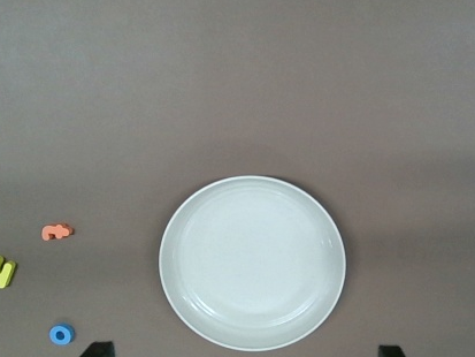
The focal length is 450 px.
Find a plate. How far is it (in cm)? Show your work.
Location: (252, 257)
Edges: (160, 263), (345, 263)
Span in pixels = 345 - 160 = 185 px
Real span: about 19.8 cm
Distance = focal length * real span / span in pixels = 450 * 19.8 / 185 = 48.2 cm
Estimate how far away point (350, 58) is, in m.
0.449
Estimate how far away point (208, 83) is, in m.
0.457
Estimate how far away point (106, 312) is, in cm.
51.6
